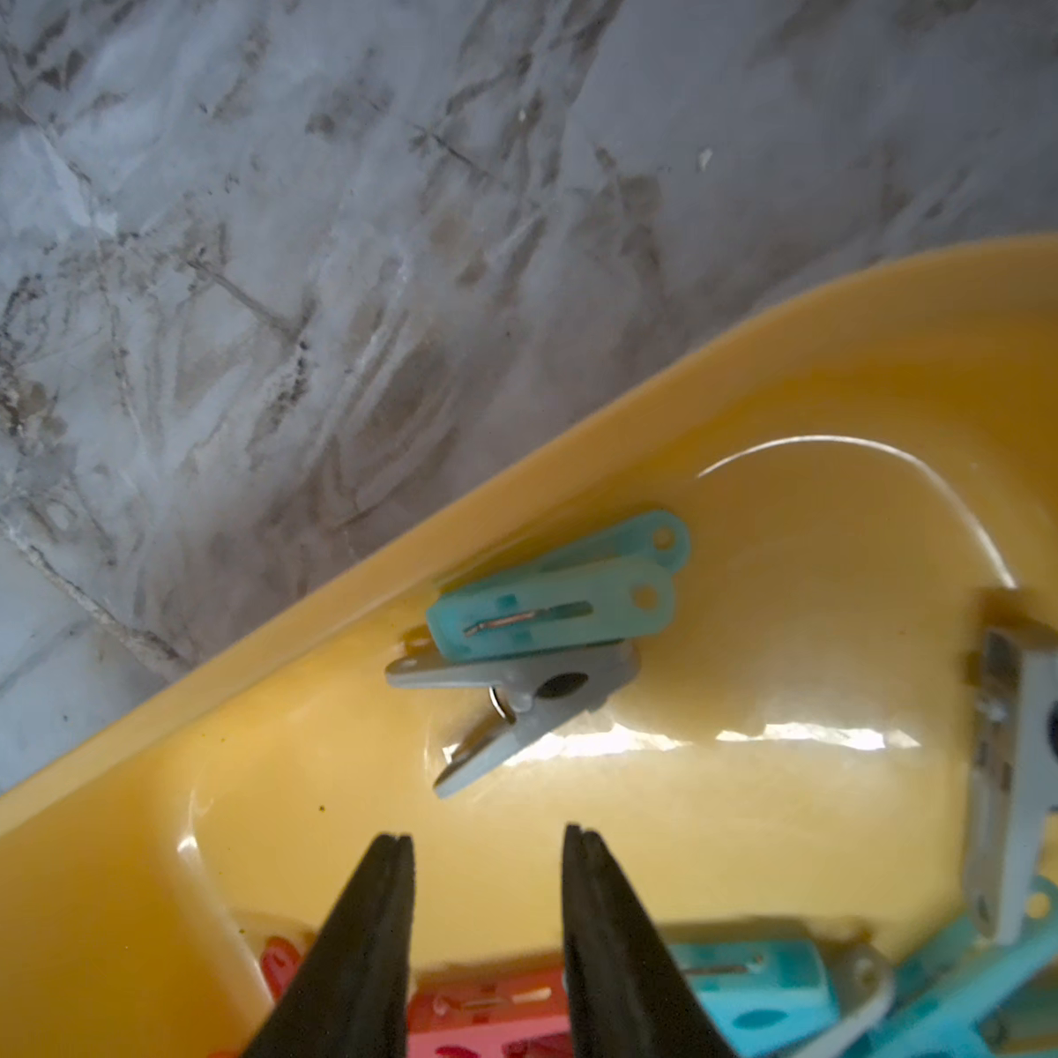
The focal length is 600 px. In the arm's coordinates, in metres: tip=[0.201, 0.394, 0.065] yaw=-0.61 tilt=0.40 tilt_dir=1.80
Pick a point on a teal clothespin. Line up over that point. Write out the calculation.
Teal clothespin: at (592, 592)
Where the gripper would land: (544, 745)
Offset right in the image ≈ 0.011 m
Offset up in the image ≈ 0.037 m
Image right, in the arm's axes = (cos(yaw), sin(yaw)) = (cos(-0.61), sin(-0.61)) = (0.820, -0.573)
Image up, in the arm's axes = (-sin(yaw), cos(yaw)) = (0.573, 0.820)
Move = offset right × image right + offset up × image up = 0.011 × (0.820, -0.573) + 0.037 × (0.573, 0.820) = (0.030, 0.024) m
New position = tip + move = (0.201, 0.394) + (0.030, 0.024) = (0.231, 0.418) m
Length of the move = √(0.030² + 0.024²) = 0.038 m
Lined up before the move (within 0.02 m)? 0.038 ≥ 0.02, so no
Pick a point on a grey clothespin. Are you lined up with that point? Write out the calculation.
Grey clothespin: at (1051, 758)
Where the gripper would land: (544, 745)
Offset right in the image ≈ 0.089 m
Offset up in the image ≈ 0.012 m (measured in the arm's xy plane; from this camera angle, the point appears below the landing spot)
Image right, in the arm's axes = (cos(yaw), sin(yaw)) = (cos(-0.61), sin(-0.61)) = (0.820, -0.573)
Image up, in the arm's axes = (-sin(yaw), cos(yaw)) = (0.573, 0.820)
Move = offset right × image right + offset up × image up = 0.089 × (0.820, -0.573) + 0.012 × (0.573, 0.820) = (0.080, -0.041) m
New position = tip + move = (0.201, 0.394) + (0.080, -0.041) = (0.281, 0.353) m
Length of the move = √(0.080² + (-0.041)²) = 0.090 m
Lined up (within 0.02 m)? 0.090 ≥ 0.02, so no
